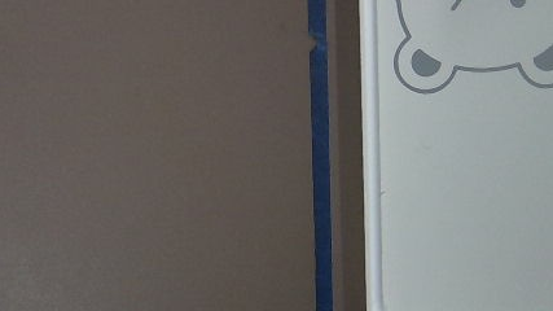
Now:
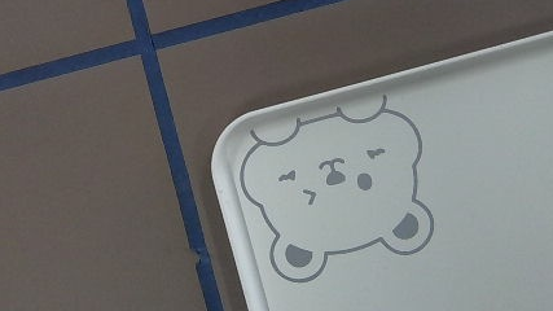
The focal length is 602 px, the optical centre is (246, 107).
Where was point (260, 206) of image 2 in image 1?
[398, 0]
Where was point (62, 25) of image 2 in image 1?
out of view
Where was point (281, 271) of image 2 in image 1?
[402, 76]
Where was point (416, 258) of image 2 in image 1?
[550, 93]
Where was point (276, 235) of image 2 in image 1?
[406, 35]
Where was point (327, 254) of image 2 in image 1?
[456, 69]
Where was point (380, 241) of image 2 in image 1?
[516, 67]
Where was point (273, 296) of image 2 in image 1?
[387, 101]
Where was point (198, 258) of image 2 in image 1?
[314, 44]
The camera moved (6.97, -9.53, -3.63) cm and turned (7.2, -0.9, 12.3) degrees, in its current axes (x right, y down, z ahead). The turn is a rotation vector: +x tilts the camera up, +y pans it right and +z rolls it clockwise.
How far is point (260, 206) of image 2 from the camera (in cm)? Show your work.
Match in image 1: (398, 0)
Lens distortion: small
Corrected for the turn = (398, 0) rotated by (-7.2, 0.9, -12.3) degrees = (387, 46)
Parallax in y = 46 - 206 = -160 px
Pixels from centre = 46 - 107 = -61 px
Depth = (focal length * move down - pixels from centre * move ahead) / parallax = (602 * (-9.53) - (-61) * (-3.63)) / (-160) = (-5737.06 - 221.43) / (-160) = -5958.49 / (-160) = 37.2 cm
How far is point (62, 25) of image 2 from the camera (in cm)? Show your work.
Match in image 1: out of view, so can't triangulate
Depth by eye ≈ 37.7 cm
